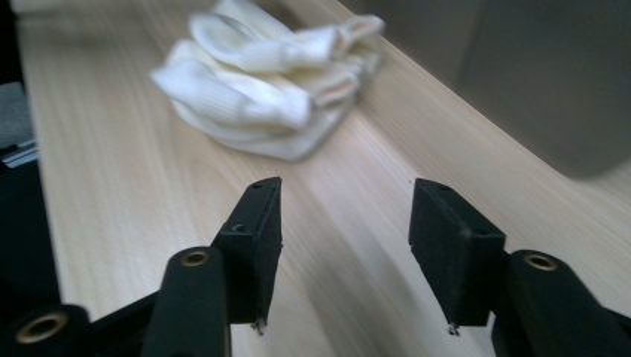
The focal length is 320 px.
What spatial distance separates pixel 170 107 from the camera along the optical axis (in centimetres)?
17.7

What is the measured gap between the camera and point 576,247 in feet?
0.39

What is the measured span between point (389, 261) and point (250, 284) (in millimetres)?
69

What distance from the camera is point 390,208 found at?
0.13 m

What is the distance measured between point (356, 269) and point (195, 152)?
3.75 inches

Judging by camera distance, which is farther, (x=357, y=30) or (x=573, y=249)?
(x=357, y=30)

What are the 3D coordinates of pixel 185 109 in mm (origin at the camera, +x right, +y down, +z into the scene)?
(-61, -32, 152)

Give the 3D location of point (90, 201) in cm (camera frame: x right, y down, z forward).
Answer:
(-10.5, 1.1, 15.0)

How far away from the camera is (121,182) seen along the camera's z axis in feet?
0.50

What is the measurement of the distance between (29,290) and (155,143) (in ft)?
0.47

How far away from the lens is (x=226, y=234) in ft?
0.22

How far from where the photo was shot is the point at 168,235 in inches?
5.40

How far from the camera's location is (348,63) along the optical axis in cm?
16.3

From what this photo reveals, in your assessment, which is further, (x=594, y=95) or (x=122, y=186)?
(x=122, y=186)

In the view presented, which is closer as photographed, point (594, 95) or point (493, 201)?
point (594, 95)

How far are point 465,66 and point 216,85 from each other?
4.38 inches

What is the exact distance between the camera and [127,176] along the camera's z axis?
155 mm
